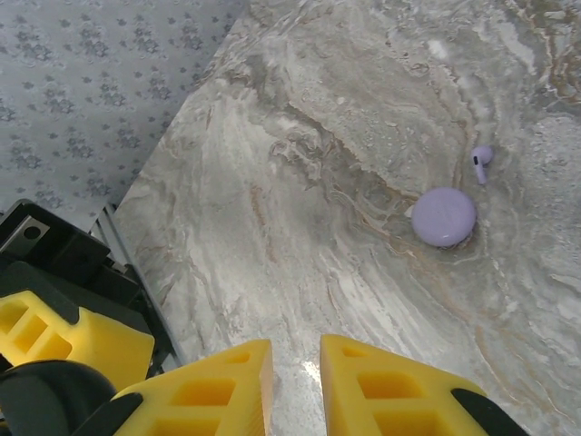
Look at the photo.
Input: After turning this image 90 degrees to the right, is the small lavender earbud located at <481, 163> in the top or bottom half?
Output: bottom
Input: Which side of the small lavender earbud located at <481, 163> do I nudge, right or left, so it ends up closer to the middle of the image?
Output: right
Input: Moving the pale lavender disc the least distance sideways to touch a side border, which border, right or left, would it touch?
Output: right
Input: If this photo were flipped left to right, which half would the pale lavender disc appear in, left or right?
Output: left
